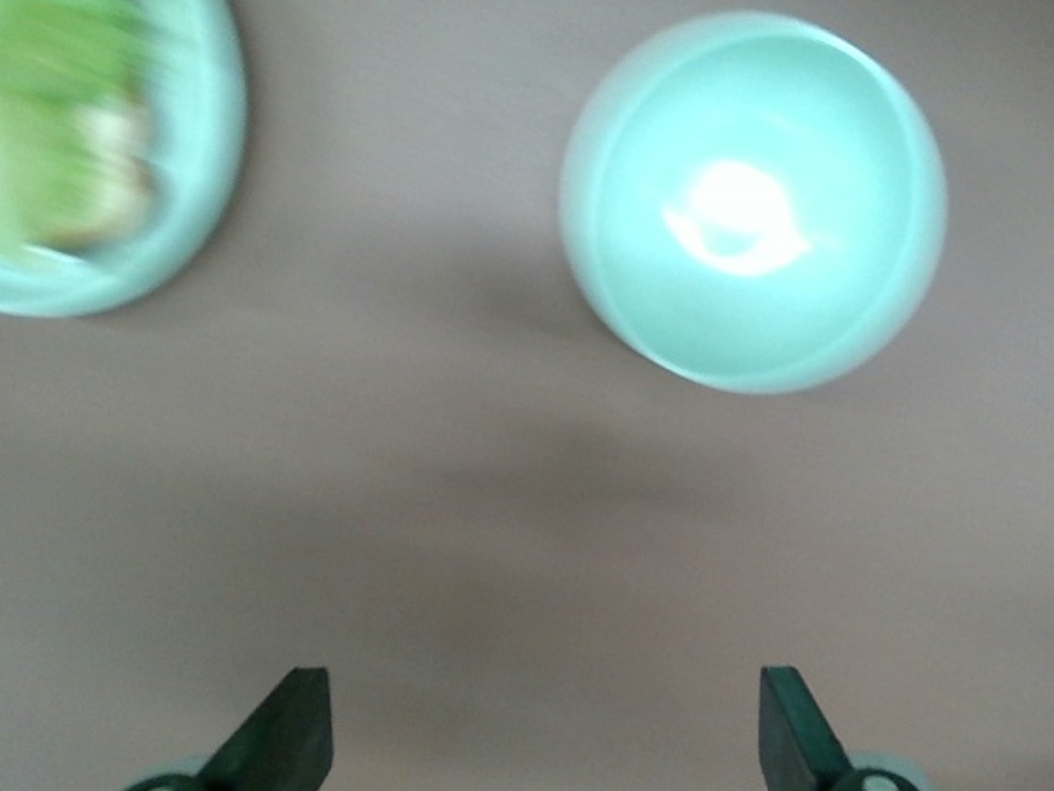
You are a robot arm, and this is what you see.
Does the width of the green bowl seen at <757, 187> exceed 26 cm?
A. No B. Yes
A
Say the depth of the green bowl seen at <757, 187>.
A. 31.2 cm B. 45.4 cm
A
